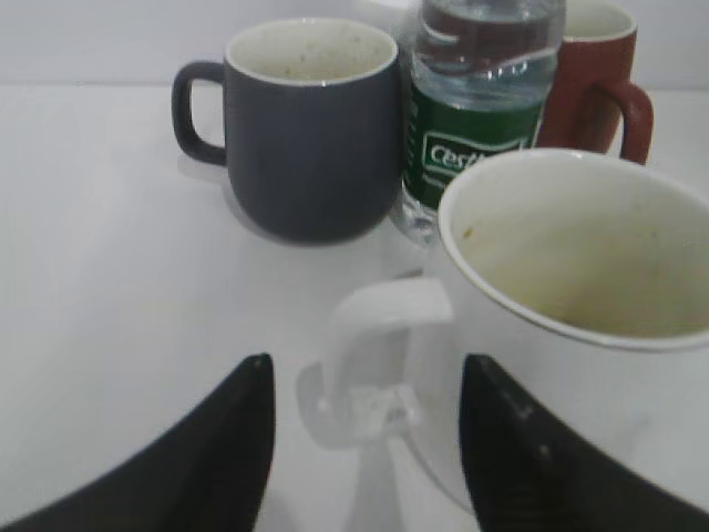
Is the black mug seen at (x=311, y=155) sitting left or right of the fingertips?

left

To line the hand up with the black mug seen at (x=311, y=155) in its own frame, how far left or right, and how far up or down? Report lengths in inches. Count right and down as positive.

(-0.9, -1.1)

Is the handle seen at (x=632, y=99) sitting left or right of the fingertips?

right

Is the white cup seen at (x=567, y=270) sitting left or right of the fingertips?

right

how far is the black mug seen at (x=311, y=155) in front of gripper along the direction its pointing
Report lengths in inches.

5.2

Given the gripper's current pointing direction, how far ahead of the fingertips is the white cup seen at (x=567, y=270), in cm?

7.8

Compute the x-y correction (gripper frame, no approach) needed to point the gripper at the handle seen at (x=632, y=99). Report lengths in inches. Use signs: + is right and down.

(4.9, -1.9)

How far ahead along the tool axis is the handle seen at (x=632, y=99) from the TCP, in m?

0.164

